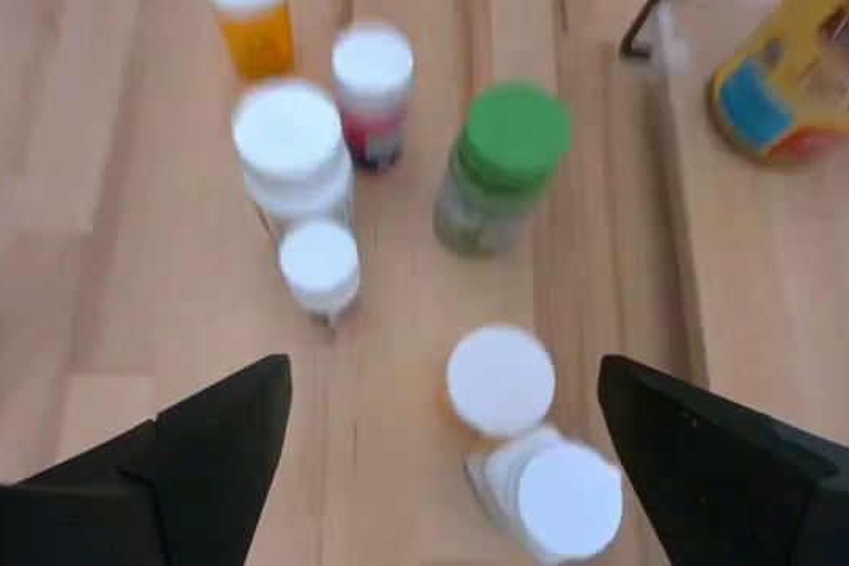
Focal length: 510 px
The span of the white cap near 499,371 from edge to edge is 44 millimetres.
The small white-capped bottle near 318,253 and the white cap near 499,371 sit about 89 millimetres from each other.
